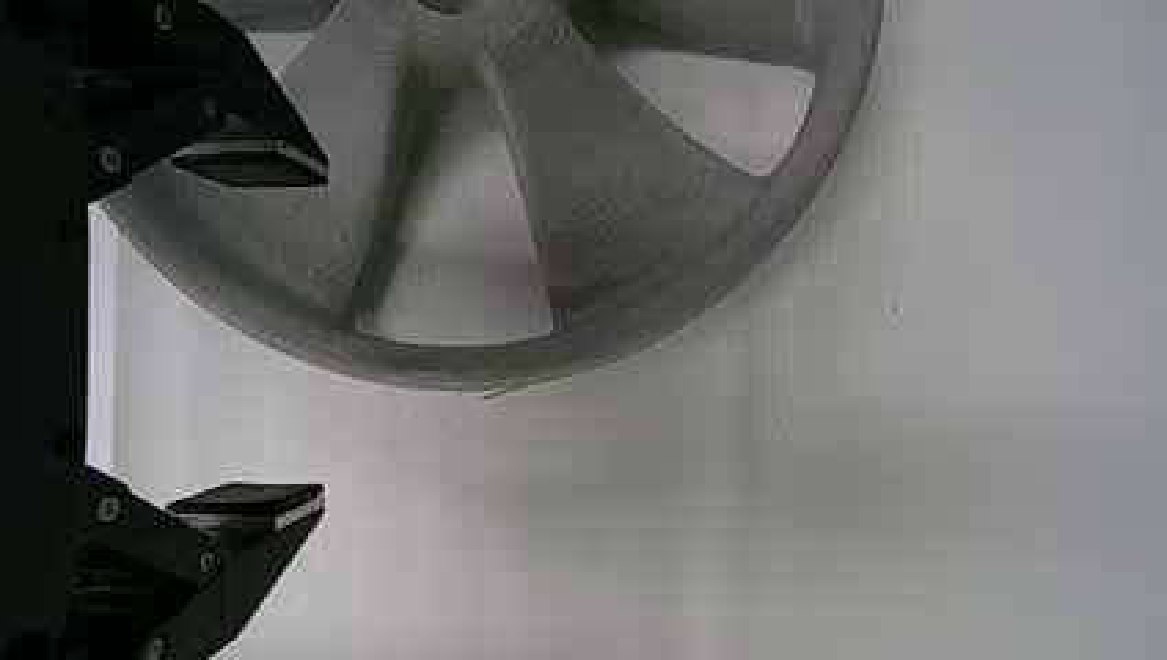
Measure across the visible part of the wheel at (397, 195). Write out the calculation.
Physical span ≈ 23.1 cm
Edges: (119, 195), (813, 195)
Span in pixels = 813 - 119 = 694 px
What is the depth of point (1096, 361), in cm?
24.4
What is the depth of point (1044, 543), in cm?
24.3
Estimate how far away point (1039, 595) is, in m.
0.243
